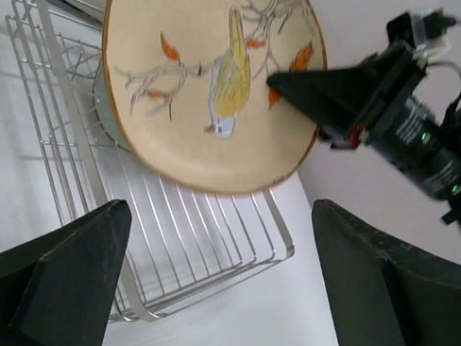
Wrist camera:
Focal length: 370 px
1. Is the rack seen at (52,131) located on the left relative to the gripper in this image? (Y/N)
Y.
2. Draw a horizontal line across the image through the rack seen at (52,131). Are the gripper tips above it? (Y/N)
N.
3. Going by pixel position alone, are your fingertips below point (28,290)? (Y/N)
N.
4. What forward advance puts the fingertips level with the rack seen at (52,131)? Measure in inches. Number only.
8.7
